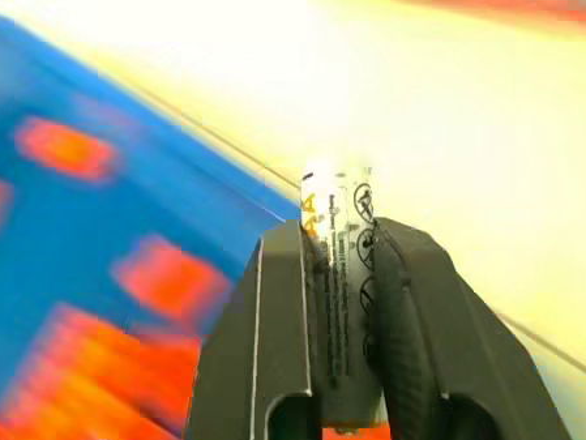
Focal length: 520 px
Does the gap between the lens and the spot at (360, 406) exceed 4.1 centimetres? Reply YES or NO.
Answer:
YES
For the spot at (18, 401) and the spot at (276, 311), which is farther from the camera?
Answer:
The spot at (18, 401)
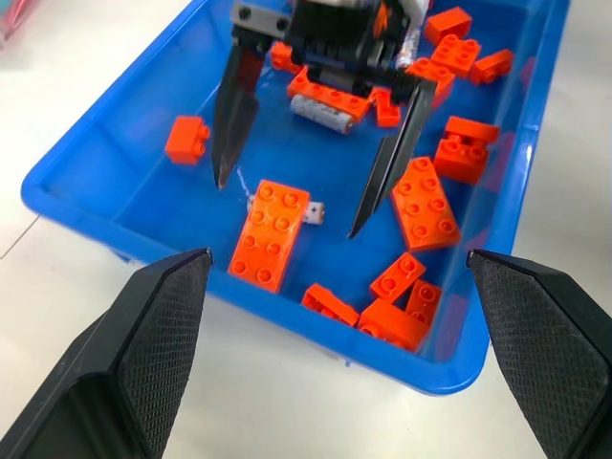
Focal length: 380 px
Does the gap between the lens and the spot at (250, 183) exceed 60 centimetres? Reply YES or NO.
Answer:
NO
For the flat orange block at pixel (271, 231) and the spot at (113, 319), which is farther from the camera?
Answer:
The flat orange block at pixel (271, 231)
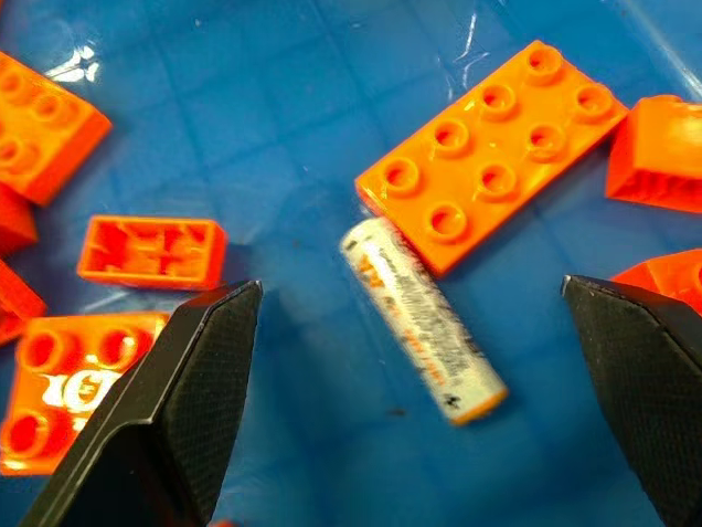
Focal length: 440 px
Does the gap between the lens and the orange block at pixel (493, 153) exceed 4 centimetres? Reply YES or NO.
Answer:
YES
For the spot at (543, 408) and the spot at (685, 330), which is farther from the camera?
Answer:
The spot at (543, 408)
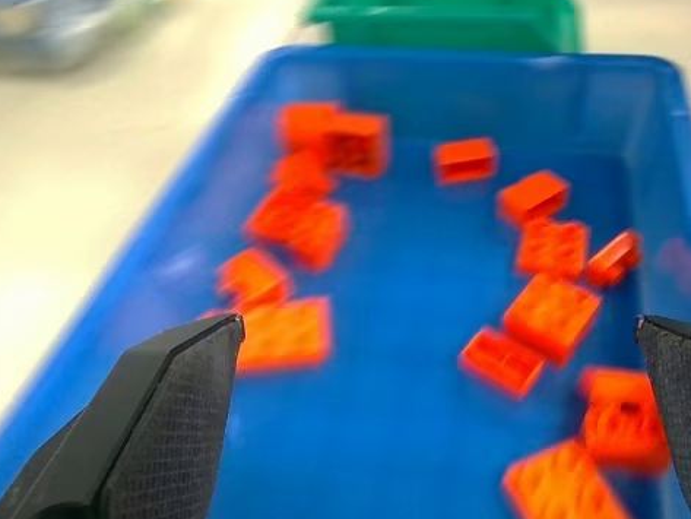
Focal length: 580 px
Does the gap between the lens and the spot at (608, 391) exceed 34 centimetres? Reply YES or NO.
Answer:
NO
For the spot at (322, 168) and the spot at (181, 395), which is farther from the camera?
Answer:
The spot at (322, 168)
